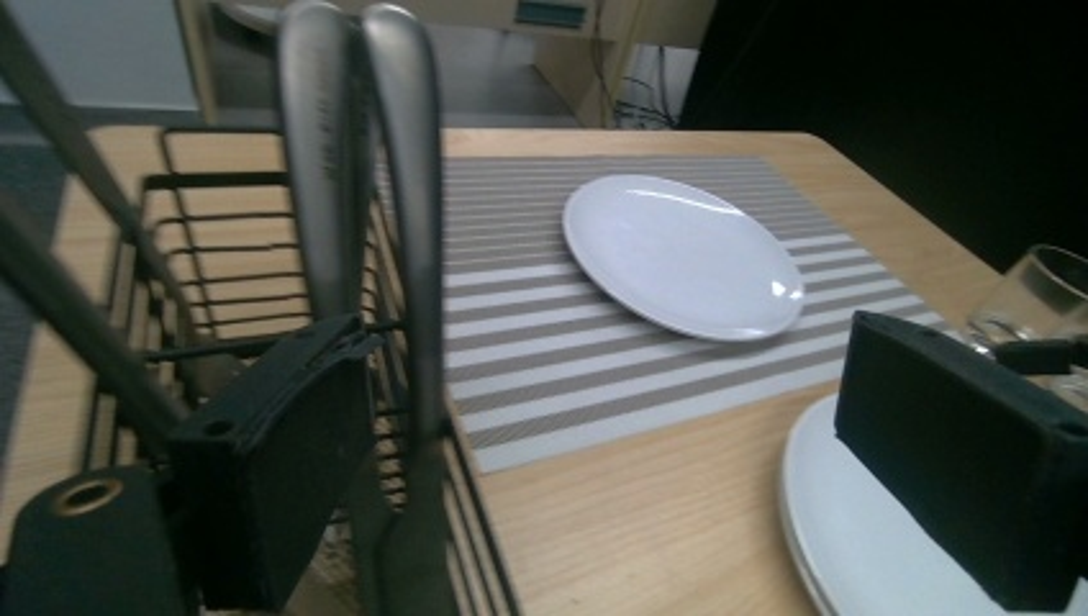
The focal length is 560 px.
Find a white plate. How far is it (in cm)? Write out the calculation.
Position in the image: (673, 250)
Edge pixels: (566, 212), (802, 306)
Size in the image = sqrt((802 - 566)**2 + (306 - 212)**2) = 254 px
Real size ~ 19.9 cm
Depth = focal length * real size / size in the image = 560 * 19.9 / 254 = 43.9 cm
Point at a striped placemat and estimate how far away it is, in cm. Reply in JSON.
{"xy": [573, 378], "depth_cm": 34.7}
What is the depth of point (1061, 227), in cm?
110.0
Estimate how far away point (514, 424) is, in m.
0.31
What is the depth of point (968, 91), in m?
1.22
